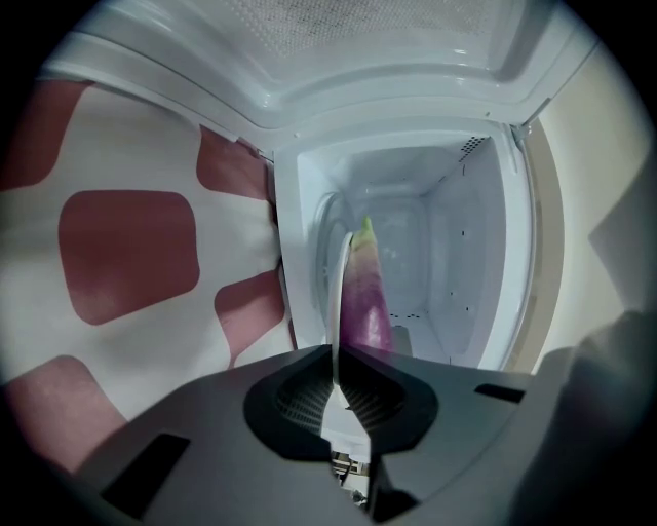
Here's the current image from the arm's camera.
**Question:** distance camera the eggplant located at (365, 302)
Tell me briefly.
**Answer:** From the lens, the eggplant located at (365, 302) is about 12.5 centimeters away.

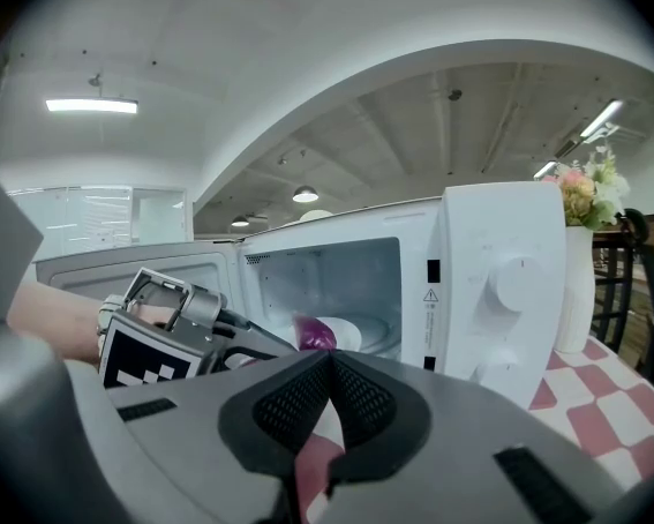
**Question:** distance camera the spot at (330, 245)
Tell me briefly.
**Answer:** From the lens, the spot at (330, 245) is about 22.2 centimeters away.

